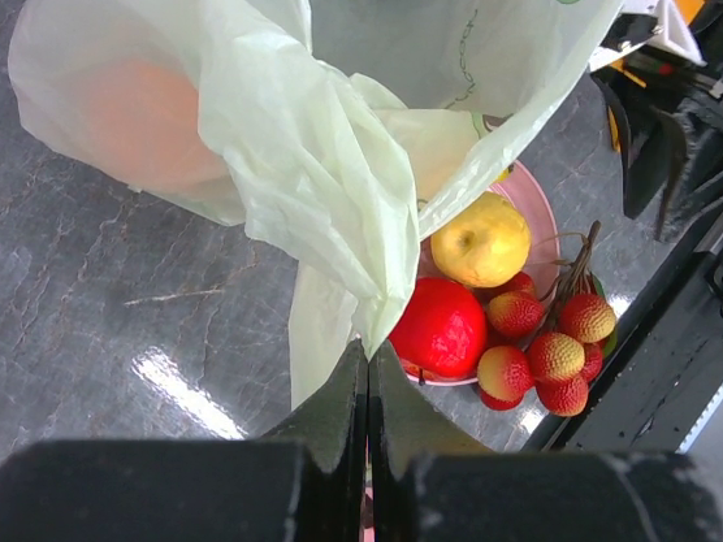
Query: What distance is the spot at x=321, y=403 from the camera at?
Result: ~9.4 cm.
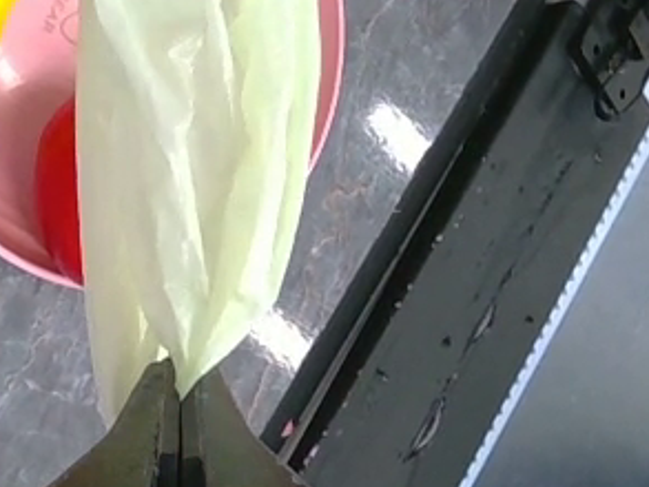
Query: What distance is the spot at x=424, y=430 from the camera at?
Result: ~49.5 cm.
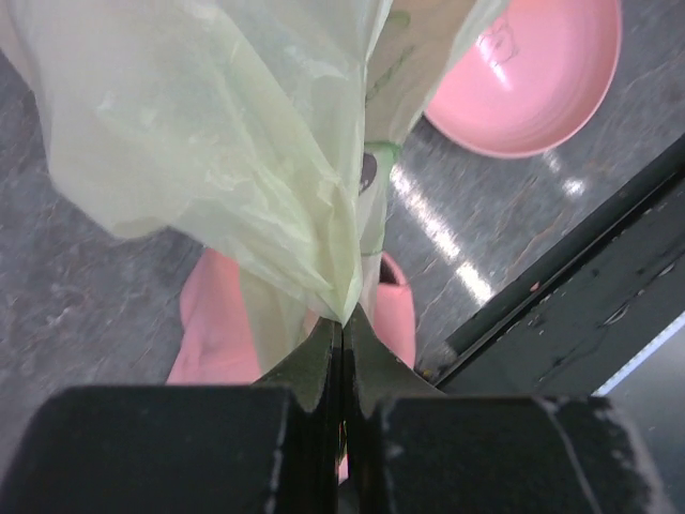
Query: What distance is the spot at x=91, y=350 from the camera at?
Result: ~32.9 cm.
